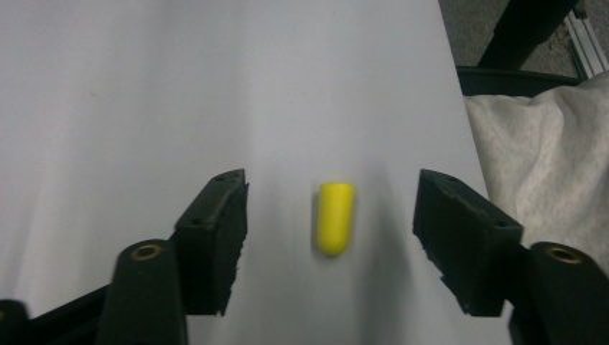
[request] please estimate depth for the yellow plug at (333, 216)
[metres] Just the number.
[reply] 0.109
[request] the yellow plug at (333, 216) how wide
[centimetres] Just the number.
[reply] 1.2
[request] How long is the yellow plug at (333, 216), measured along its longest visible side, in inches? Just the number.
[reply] 1.0
